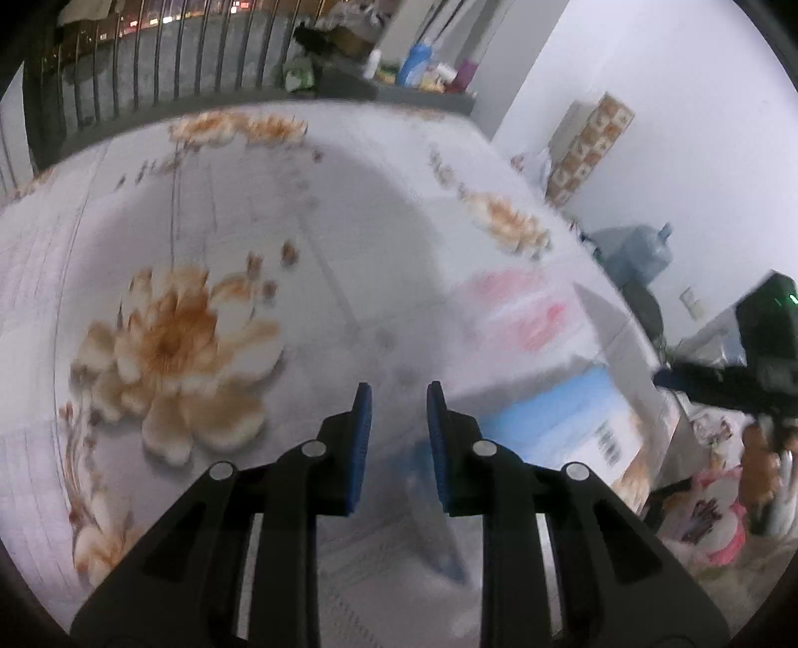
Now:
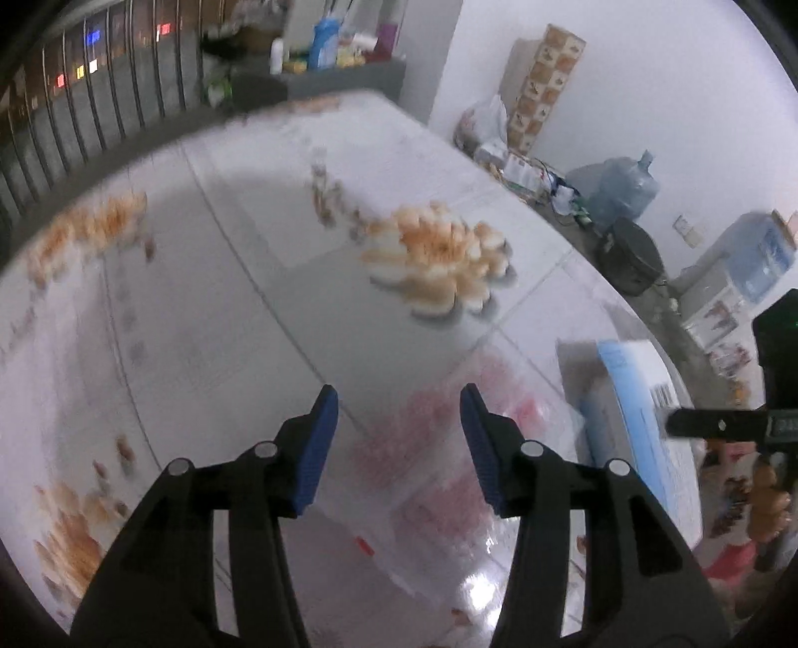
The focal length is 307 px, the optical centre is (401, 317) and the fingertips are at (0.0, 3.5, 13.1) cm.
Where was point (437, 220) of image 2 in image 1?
[508, 205]
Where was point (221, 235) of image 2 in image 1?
[375, 166]
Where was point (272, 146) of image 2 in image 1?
[401, 129]
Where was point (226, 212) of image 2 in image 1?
[375, 155]
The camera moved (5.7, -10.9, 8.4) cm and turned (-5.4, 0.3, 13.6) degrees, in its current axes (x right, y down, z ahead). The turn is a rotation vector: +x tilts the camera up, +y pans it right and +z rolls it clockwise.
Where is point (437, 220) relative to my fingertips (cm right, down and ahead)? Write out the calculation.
Match in image 1: (508, 205)
Lens distortion: too large to triangulate
Depth by eye ≈ 22.2 cm
Right of the camera ≈ 2.7 cm
Down from the camera ≈ -7.4 cm
Offset = (right, down, depth) - fingertips = (2.7, -7.4, 22.2) - (0.0, 3.5, 13.1) = (2.7, -10.9, 9.1) cm
If I closed now, would that point be between the fingertips? no
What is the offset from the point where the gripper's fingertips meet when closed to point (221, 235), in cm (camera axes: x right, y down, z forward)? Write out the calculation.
Match in image 1: (375, 166)
Lens distortion: too large to triangulate
Depth by eye ≈ 17.8 cm
Right of the camera ≈ -12.2 cm
Down from the camera ≈ -5.6 cm
Offset = (right, down, depth) - fingertips = (-12.2, -5.6, 17.8) - (0.0, 3.5, 13.1) = (-12.2, -9.1, 4.7) cm
If I closed now, would that point be between the fingertips? no
